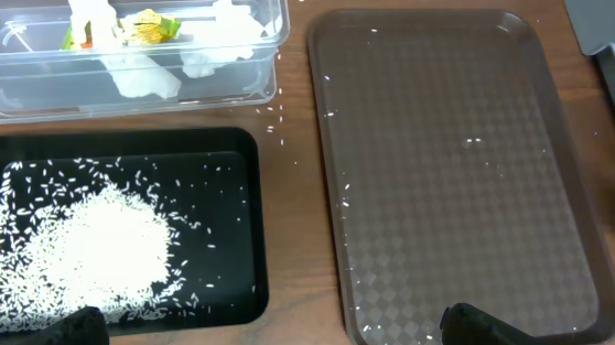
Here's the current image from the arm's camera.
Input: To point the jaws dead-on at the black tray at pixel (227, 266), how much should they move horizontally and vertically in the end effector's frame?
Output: 4.4 cm left, 14.4 cm down
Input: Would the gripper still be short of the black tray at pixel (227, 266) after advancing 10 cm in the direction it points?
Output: Yes
